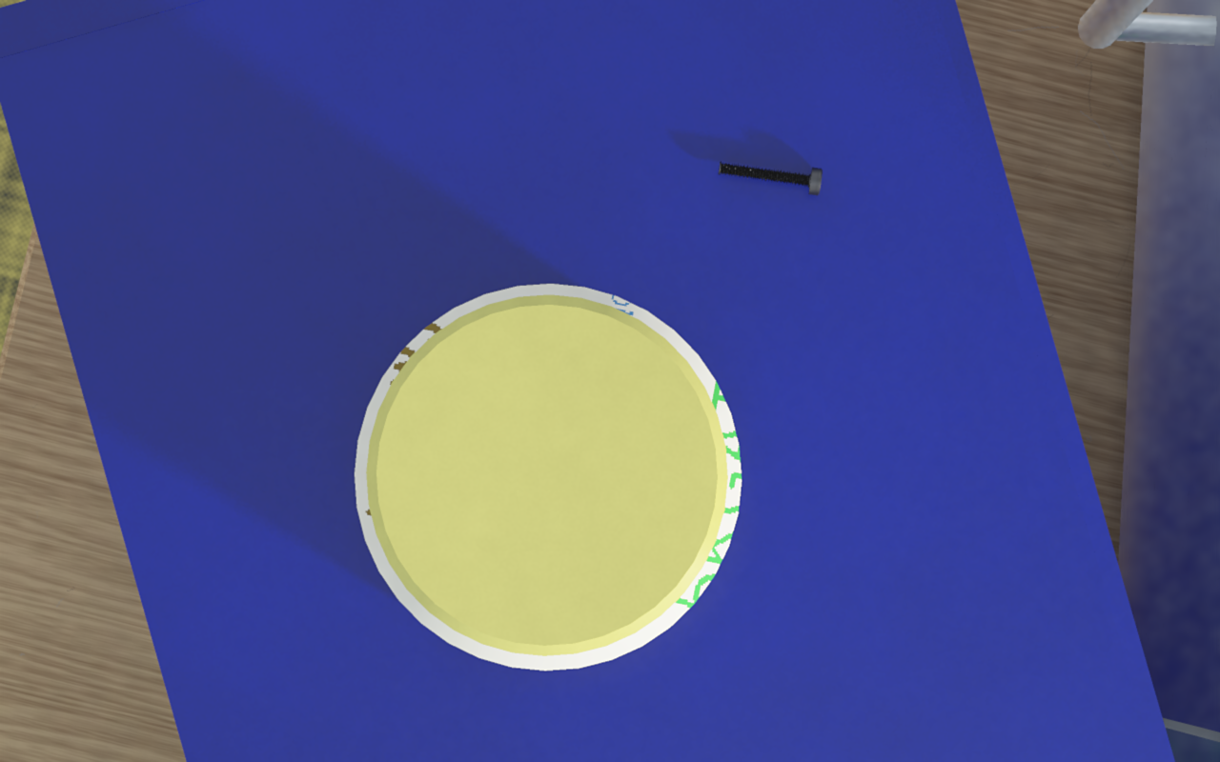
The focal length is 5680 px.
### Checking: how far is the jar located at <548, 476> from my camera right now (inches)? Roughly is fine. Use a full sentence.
In this image, the depth of the jar located at <548, 476> is roughly 42 inches.

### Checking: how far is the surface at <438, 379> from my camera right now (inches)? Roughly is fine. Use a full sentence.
In this image, the depth of the surface at <438, 379> is roughly 42 inches.

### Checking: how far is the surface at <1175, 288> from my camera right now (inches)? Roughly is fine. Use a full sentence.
In this image, the depth of the surface at <1175, 288> is roughly 62 inches.

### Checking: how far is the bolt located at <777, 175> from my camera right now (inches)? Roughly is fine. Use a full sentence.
In this image, the depth of the bolt located at <777, 175> is roughly 46 inches.

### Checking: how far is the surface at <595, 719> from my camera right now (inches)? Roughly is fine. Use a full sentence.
In this image, the depth of the surface at <595, 719> is roughly 46 inches.

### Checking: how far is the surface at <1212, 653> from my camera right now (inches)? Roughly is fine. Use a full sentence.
In this image, the depth of the surface at <1212, 653> is roughly 56 inches.

